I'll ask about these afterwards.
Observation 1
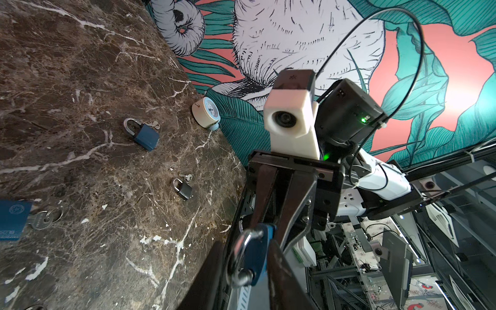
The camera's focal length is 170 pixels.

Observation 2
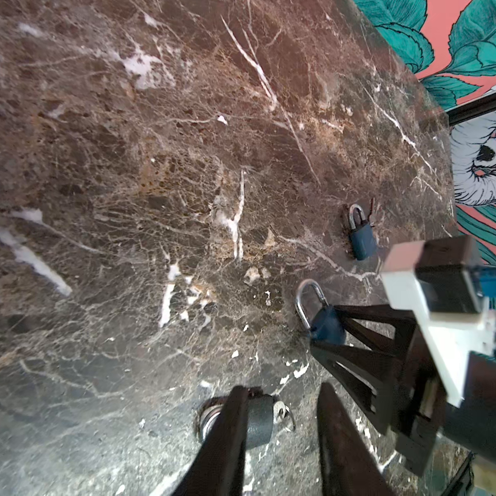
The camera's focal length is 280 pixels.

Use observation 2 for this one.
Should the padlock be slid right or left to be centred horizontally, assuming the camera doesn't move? Left
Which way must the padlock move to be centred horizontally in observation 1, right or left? Right
